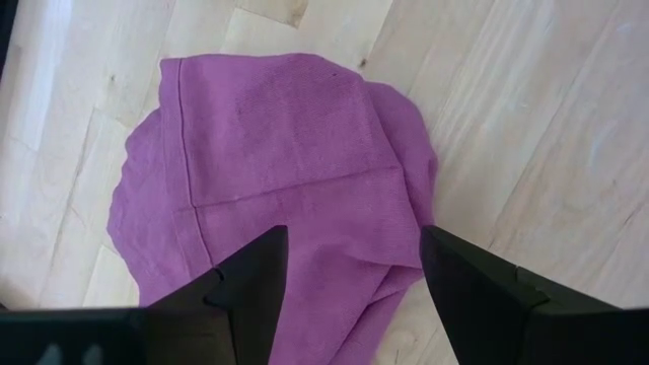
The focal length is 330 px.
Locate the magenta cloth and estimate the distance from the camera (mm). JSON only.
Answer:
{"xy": [295, 172], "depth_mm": 164}

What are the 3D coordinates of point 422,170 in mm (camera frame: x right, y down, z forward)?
(44, -7, 154)

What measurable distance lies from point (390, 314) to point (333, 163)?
0.08m

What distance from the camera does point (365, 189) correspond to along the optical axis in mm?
158

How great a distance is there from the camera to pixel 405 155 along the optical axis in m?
0.15

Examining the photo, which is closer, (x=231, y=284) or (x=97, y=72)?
(x=231, y=284)

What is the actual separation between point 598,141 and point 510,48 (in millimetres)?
58

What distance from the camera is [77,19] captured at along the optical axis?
251 millimetres

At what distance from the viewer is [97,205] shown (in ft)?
0.83

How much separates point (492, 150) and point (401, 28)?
79mm

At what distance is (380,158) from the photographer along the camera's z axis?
0.503 ft

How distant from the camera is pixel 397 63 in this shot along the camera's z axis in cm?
17.4

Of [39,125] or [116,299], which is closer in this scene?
[116,299]

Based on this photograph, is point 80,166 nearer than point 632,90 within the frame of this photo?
No

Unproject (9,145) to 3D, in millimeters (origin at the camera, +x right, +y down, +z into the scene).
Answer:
(-280, -35, 287)

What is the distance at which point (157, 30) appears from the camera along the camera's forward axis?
226 mm

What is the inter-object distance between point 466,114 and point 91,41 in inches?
10.77

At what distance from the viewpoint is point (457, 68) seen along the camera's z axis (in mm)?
164
